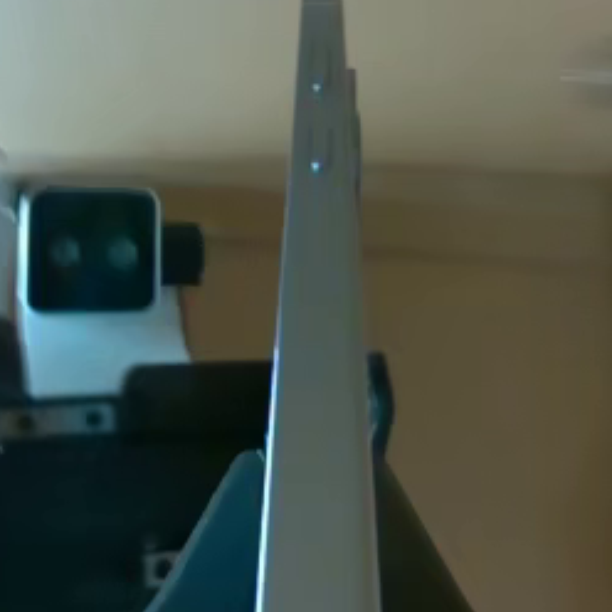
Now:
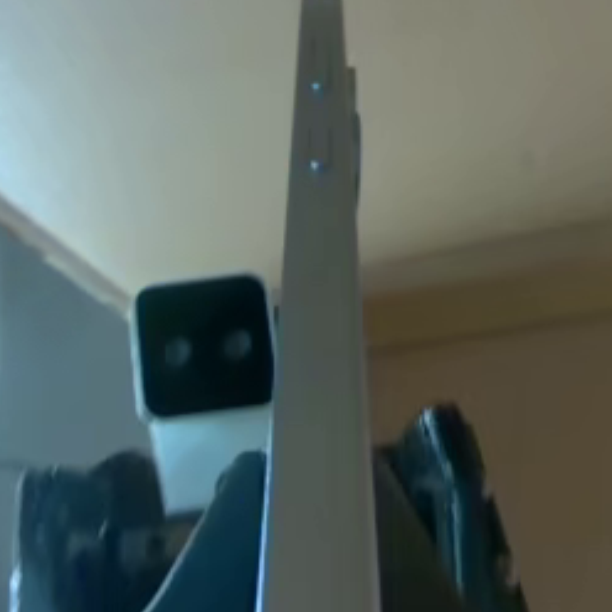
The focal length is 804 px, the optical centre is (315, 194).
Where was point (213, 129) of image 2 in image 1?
out of view
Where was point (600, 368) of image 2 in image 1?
[420, 301]
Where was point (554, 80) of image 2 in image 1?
[456, 33]
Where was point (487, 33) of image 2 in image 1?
out of view
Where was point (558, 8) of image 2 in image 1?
out of view
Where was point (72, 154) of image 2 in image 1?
out of view
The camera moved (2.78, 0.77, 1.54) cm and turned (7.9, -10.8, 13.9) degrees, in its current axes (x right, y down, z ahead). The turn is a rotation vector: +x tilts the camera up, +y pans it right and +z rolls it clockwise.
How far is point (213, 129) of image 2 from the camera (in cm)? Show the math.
Same point in image 1: out of view, so can't triangulate
Depth ≈ 69.9 cm
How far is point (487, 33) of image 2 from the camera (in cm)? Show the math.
Same point in image 1: out of view, so can't triangulate
Depth ≈ 61.3 cm
